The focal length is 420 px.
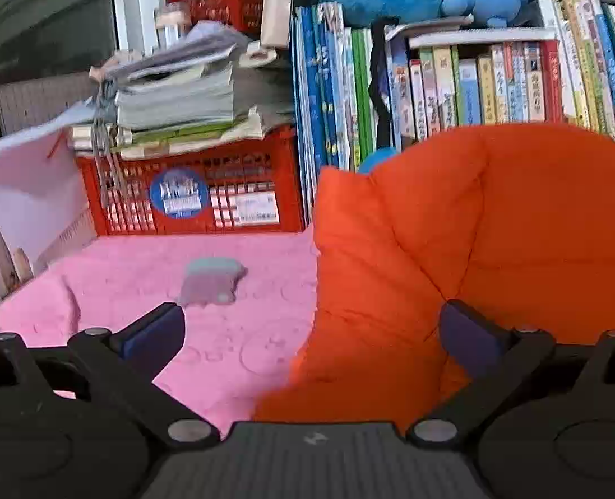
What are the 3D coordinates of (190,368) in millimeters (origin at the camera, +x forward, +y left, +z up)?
(303, 89, -92)

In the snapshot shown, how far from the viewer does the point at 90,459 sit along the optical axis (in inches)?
2.07

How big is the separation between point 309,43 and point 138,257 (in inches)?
14.14

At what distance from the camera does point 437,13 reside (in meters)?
0.463

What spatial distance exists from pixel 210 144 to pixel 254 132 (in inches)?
2.22

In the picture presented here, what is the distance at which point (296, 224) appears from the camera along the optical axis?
0.551m

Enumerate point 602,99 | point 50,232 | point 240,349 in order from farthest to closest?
1. point 50,232
2. point 602,99
3. point 240,349

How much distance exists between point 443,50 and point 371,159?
17.3cm

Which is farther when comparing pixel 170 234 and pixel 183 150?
pixel 170 234

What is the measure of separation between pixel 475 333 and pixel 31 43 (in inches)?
28.55

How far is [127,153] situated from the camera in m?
0.498

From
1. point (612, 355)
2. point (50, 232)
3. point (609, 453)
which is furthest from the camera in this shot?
point (50, 232)

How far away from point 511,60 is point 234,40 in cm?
35.6

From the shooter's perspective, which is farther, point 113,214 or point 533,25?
point 113,214

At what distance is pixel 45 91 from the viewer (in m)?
0.547

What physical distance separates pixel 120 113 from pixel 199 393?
42.6 centimetres

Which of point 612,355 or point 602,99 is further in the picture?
point 602,99

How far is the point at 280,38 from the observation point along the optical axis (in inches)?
18.42

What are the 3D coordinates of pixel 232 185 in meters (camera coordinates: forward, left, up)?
(0.558, 0.102, 0.086)

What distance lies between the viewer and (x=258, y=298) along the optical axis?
39.5 cm

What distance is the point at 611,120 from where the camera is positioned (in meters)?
0.459

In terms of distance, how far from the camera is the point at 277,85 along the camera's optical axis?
0.540m

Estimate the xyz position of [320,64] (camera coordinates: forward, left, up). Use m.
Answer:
(0.483, -0.016, 0.230)
